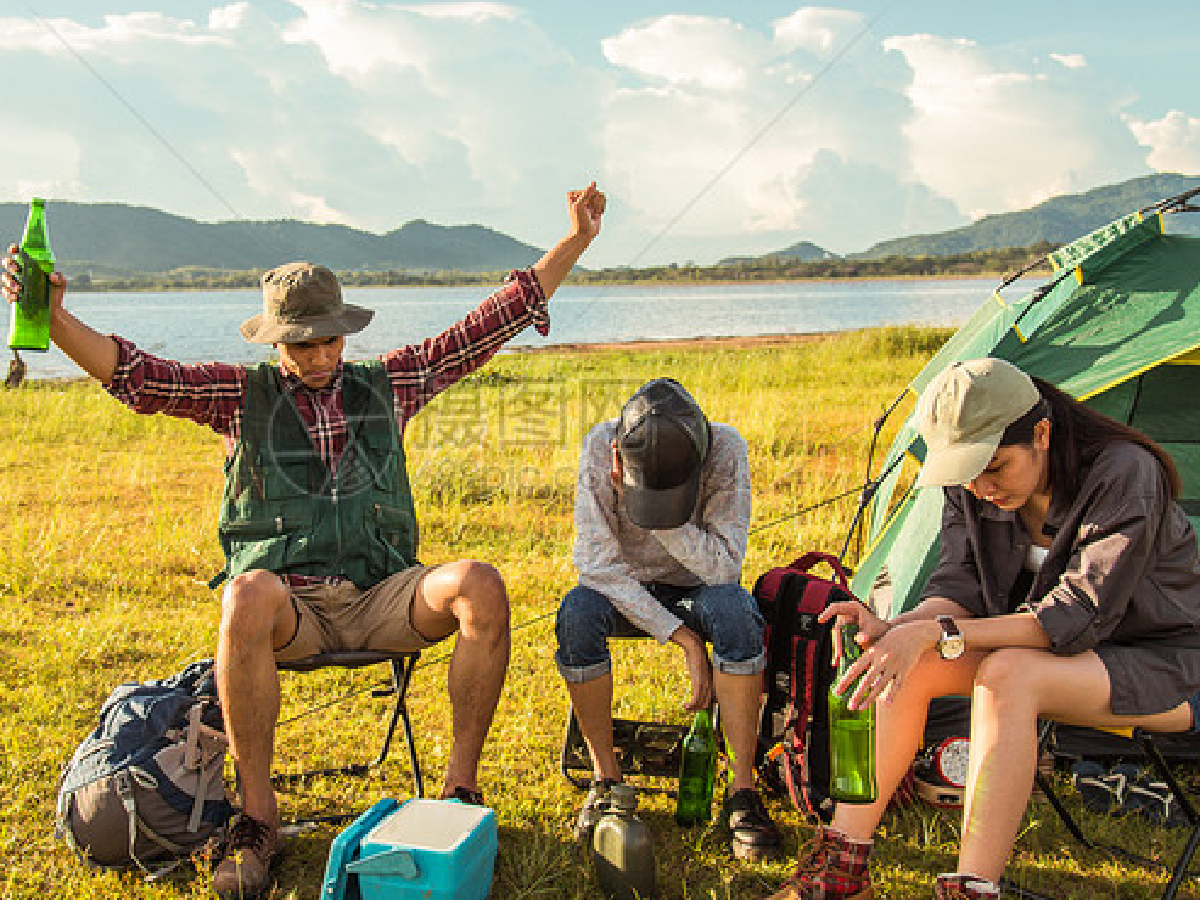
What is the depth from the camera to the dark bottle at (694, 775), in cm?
348.2
